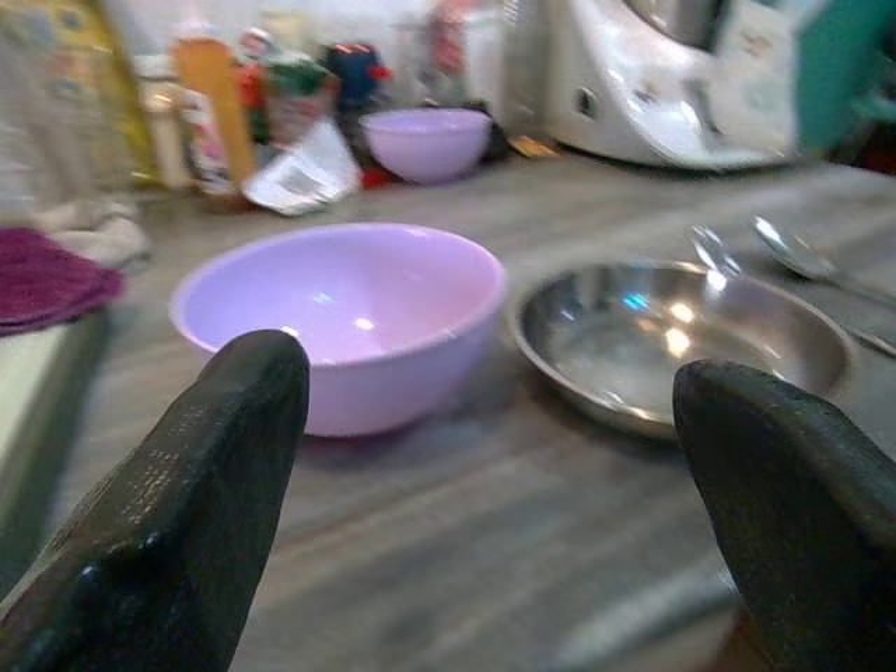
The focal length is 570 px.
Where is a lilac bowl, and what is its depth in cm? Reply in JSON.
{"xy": [340, 317], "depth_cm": 30.5}
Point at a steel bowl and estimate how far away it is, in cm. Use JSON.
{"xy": [686, 329], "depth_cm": 31.4}
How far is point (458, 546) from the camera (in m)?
0.205
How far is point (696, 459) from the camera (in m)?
0.095
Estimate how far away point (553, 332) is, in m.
0.304
